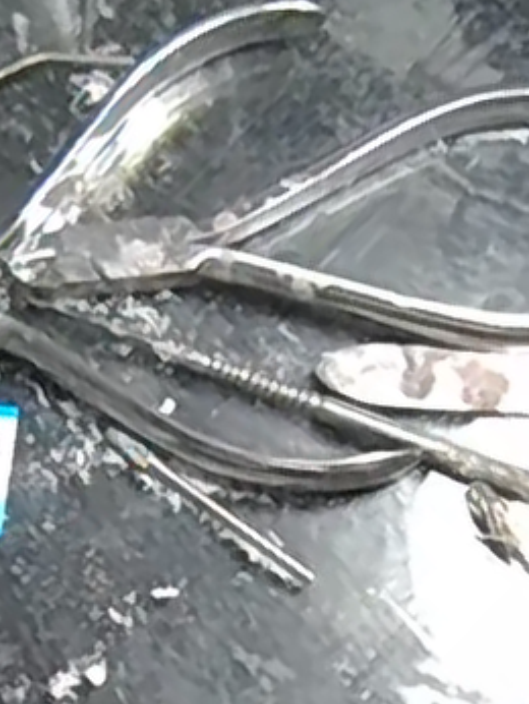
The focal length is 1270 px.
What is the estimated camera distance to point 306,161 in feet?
0.862

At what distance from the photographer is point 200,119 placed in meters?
0.264

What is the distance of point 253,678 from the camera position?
23.0 cm

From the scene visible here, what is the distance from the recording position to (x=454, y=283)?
254 millimetres

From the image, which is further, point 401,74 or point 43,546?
point 401,74

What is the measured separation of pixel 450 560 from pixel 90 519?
2.66 inches

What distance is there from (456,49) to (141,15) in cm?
6.7

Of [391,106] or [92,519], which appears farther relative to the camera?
[391,106]

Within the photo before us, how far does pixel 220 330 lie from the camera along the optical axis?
0.815 feet

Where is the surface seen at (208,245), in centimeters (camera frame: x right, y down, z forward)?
(-1.1, -2.0, 24.5)

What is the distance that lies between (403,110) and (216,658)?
11.8 cm

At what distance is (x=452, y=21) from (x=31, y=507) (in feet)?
0.441

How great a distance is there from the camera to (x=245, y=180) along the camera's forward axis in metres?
0.262

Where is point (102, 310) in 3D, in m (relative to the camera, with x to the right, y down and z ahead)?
(-0.032, -0.008, 0.249)

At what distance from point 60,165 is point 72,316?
0.033 meters

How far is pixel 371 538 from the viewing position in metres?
0.237

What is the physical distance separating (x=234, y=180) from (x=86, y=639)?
0.097 m

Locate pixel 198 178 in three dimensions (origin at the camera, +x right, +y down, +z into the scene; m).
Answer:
(-0.014, -0.035, 0.261)

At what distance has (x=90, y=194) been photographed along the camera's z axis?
0.258 metres

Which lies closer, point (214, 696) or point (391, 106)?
point (214, 696)

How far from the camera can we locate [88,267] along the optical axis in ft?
0.797
